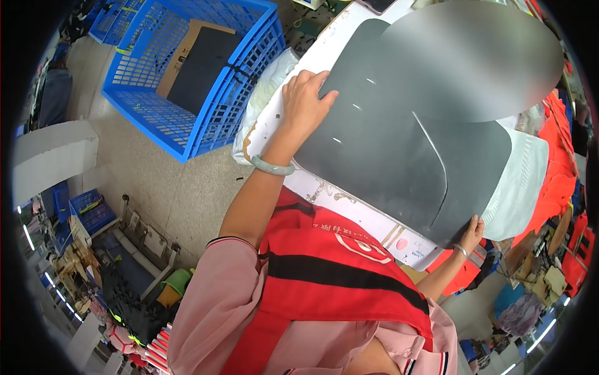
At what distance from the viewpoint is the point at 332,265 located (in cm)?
22.3

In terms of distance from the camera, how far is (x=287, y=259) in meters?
0.223

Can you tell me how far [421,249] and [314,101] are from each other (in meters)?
0.459

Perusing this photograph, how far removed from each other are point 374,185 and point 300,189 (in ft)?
0.516

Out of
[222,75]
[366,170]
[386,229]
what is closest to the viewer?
[366,170]

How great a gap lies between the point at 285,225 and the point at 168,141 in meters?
0.539

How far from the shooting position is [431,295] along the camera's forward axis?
339 mm

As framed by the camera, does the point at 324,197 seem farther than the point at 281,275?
Yes

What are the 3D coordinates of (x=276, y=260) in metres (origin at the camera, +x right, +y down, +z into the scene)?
(-0.038, 0.092, 0.220)

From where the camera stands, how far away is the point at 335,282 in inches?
8.00

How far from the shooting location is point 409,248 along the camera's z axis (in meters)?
0.440

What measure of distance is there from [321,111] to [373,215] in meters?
0.256

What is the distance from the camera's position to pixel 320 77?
29.8 centimetres

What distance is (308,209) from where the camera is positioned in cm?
43.3

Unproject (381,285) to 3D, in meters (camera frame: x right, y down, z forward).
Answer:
(0.091, 0.125, 0.203)

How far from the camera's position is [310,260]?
0.734ft

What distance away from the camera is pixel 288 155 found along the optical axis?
30.1cm

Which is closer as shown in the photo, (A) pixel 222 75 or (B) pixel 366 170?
(B) pixel 366 170

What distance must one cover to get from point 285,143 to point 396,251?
1.269ft

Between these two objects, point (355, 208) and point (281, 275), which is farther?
point (355, 208)

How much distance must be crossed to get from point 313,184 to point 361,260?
0.198m

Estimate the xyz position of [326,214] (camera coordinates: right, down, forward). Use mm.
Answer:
(37, 61, 391)

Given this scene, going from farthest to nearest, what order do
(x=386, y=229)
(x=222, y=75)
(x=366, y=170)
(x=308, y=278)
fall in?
(x=222, y=75)
(x=386, y=229)
(x=366, y=170)
(x=308, y=278)
